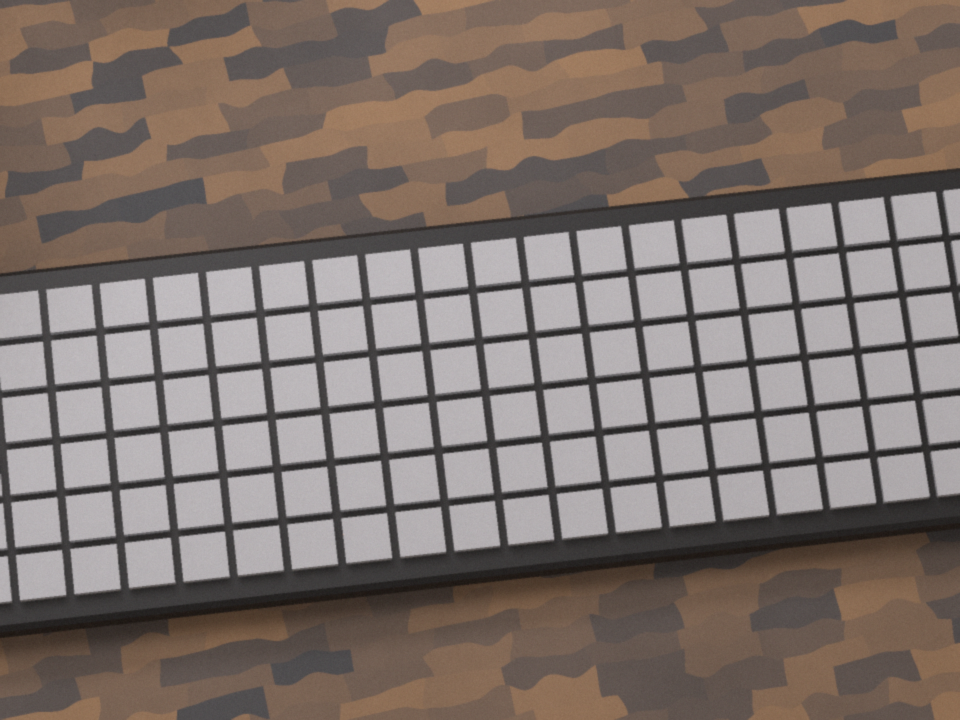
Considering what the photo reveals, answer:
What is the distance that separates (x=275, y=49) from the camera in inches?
54.21

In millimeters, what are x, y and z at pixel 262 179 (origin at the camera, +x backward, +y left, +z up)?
(-1363, 79, 66)

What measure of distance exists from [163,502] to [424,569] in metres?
0.094

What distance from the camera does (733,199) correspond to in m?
1.349

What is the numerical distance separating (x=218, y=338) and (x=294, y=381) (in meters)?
0.031

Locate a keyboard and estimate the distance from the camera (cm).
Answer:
[479, 402], 132.5 cm

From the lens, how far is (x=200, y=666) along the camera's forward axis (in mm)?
1315

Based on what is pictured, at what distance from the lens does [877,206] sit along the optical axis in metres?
1.346

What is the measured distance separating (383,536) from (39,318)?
146mm

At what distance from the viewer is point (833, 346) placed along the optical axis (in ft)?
4.370

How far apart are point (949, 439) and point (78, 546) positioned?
12.14 inches

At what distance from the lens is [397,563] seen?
1.312 m

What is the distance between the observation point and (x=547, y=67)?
1376mm

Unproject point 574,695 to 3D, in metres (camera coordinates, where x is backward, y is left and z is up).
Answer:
(-1.314, -0.033, -0.118)

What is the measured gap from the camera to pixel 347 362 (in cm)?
132.8
